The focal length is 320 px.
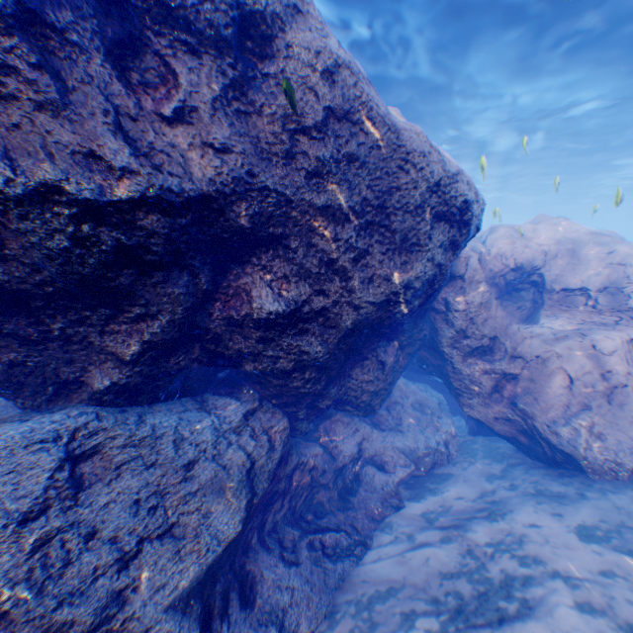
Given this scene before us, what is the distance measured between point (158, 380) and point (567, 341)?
7810 mm

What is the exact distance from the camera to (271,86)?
142 inches

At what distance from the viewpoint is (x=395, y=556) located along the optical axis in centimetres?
527

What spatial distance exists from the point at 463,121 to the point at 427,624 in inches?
799

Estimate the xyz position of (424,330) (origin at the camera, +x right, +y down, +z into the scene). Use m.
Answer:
(2.65, 0.35, 7.75)

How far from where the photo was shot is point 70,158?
2523mm

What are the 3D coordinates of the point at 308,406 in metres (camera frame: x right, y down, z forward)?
(-0.15, 1.66, 5.80)

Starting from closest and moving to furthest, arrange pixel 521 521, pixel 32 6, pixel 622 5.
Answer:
pixel 32 6 → pixel 521 521 → pixel 622 5

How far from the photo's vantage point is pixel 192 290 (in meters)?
3.65

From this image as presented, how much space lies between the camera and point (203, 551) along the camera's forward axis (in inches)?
145

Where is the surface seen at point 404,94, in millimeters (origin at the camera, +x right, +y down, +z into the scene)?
(3947, -10014, 14273)

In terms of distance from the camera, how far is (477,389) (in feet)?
23.2

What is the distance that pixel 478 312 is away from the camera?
22.4 feet

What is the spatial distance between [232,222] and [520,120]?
64.8 feet

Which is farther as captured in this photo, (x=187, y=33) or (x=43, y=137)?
(x=187, y=33)

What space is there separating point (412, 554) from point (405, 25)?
14.0 metres

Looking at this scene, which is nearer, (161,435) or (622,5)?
(161,435)

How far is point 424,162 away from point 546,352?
503cm

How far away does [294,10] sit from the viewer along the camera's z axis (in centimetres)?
357

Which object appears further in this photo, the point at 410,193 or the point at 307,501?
the point at 307,501

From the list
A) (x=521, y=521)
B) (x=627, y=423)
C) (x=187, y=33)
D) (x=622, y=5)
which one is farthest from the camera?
(x=622, y=5)

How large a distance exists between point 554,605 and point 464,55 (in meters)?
15.2

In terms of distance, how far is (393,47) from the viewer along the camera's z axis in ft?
36.4
